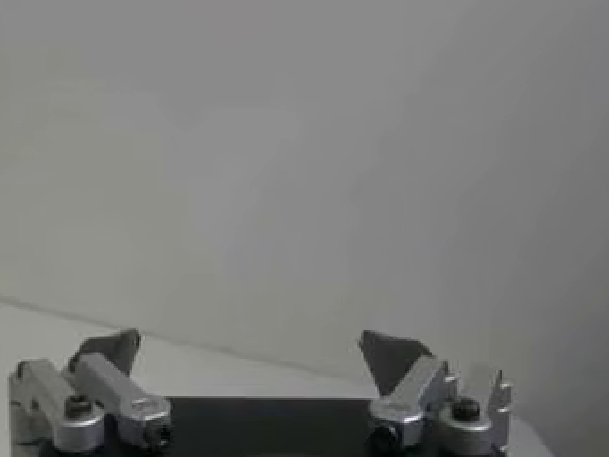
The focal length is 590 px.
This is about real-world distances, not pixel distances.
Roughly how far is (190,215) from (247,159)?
0.245ft

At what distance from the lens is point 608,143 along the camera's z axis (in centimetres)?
52.6

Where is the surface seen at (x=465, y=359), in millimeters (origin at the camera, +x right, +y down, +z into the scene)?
(142, 118, 561)

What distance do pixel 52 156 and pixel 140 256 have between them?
12.9cm

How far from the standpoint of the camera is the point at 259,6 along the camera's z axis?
1.691ft

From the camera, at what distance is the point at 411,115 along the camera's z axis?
0.525 meters

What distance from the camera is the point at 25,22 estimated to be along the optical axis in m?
0.541

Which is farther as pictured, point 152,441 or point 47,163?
point 47,163

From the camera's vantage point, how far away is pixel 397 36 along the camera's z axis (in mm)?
515

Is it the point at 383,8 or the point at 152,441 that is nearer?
the point at 152,441

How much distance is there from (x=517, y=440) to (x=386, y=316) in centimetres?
14.1

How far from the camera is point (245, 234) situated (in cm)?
54.7

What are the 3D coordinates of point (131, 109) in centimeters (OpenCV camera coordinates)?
(-16.4, -11.2, 54.1)

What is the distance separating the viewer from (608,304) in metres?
0.550

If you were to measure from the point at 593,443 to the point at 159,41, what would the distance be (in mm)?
536

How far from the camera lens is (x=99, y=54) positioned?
1.772ft

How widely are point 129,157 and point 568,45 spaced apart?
0.391m

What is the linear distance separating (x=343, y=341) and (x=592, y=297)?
0.216m

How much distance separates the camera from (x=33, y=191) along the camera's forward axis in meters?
0.550

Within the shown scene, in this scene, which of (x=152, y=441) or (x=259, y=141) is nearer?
(x=152, y=441)

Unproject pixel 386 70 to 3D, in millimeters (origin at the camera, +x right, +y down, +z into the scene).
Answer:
(69, -136, 520)
